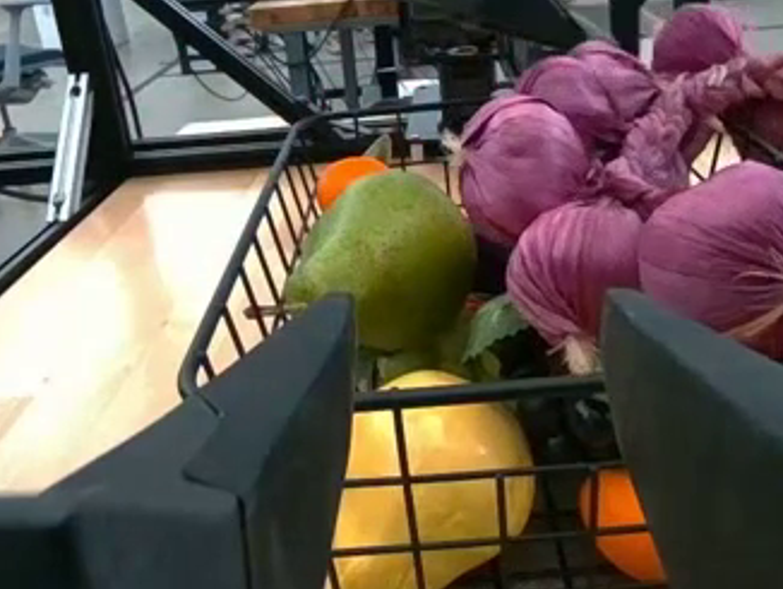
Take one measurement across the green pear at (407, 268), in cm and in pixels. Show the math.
Physical size ≈ 7.0 cm
Edges: (319, 219), (462, 299)
Size in the image = √((462 - 319)² + (299 - 219)²) = 164 px
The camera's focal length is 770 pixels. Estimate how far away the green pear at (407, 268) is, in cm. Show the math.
Distance = focal length · physical size / size in the image = 770 · 7.0 / 164 = 32.9 cm
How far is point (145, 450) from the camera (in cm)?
6.2
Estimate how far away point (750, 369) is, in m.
0.076
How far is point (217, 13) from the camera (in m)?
2.262
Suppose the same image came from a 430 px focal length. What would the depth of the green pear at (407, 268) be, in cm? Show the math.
Distance = focal length · physical size / size in the image = 430 · 7.0 / 164 = 18.4 cm
